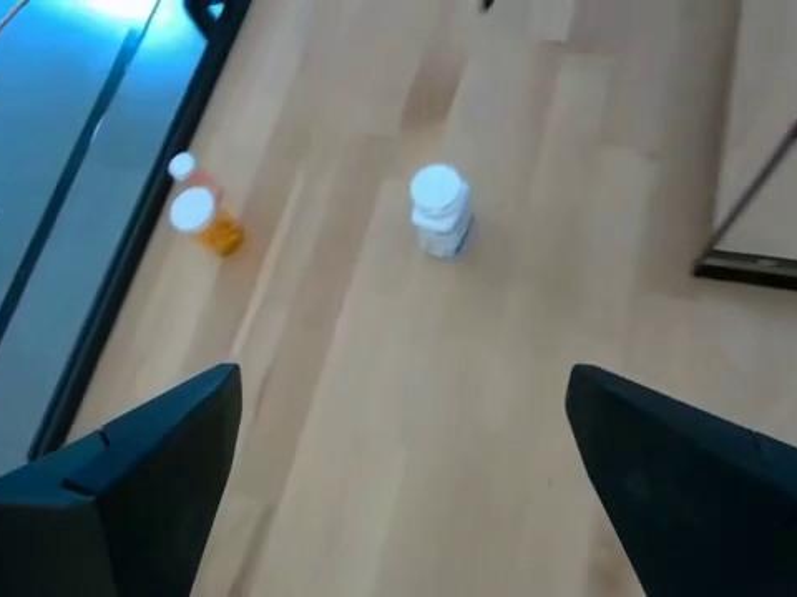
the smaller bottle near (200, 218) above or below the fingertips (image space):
above
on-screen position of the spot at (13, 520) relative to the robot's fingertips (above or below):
below
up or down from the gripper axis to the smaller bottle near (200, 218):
down
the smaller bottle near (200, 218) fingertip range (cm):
42.1
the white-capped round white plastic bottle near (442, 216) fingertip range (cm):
32.7
